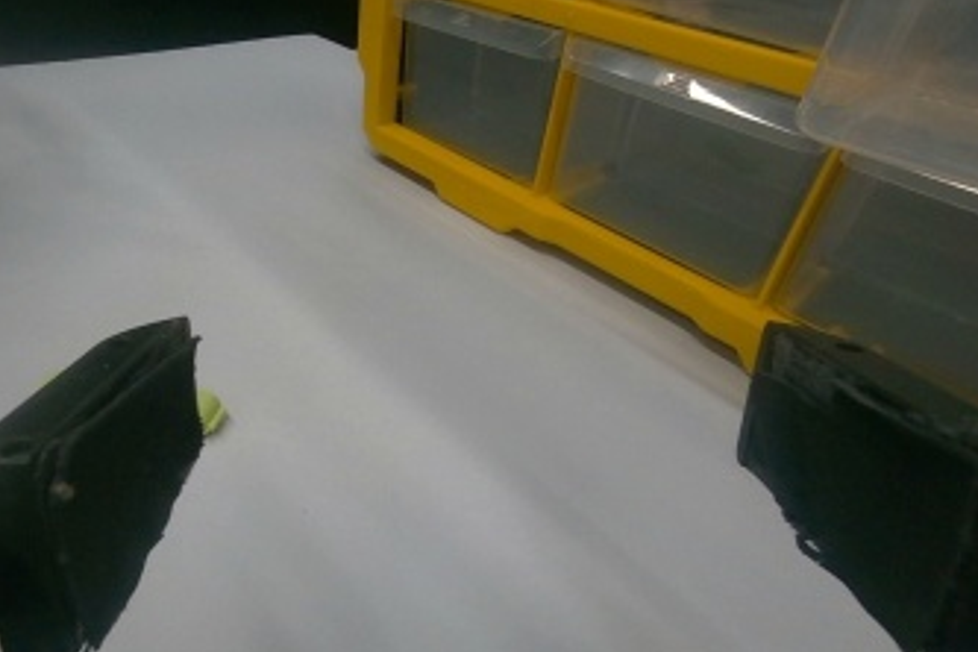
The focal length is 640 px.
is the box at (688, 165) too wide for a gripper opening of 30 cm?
no
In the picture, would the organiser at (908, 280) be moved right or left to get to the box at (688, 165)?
left
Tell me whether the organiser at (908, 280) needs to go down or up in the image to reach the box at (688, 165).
up
